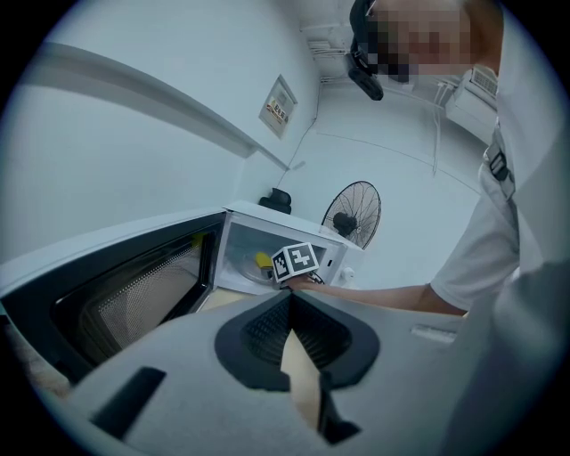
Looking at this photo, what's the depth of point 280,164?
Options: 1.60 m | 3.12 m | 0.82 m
1.60 m
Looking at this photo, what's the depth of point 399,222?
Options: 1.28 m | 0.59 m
1.28 m
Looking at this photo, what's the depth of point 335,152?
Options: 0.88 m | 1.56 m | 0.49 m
1.56 m
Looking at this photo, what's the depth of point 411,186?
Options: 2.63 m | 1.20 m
1.20 m
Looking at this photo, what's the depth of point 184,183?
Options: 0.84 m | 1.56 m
0.84 m
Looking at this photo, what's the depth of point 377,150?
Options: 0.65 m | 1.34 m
1.34 m
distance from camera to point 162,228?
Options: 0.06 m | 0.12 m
0.12 m
